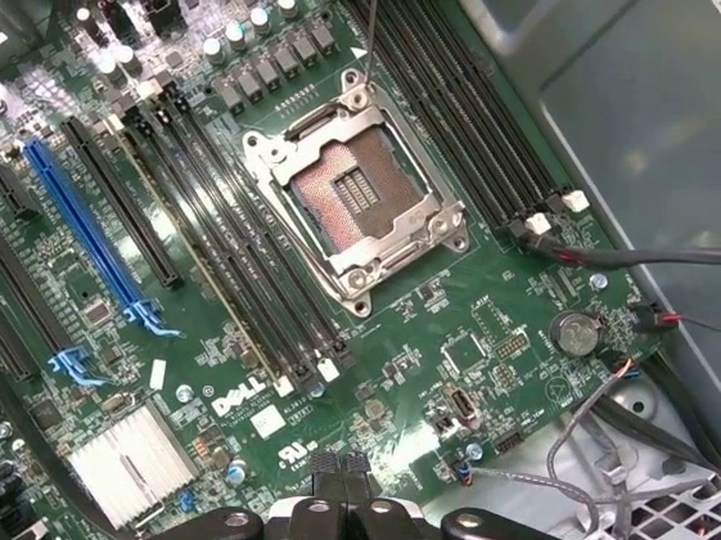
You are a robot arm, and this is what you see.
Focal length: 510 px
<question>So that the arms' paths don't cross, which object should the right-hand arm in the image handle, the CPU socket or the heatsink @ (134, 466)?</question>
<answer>the CPU socket</answer>
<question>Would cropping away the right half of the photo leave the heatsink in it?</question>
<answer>yes</answer>
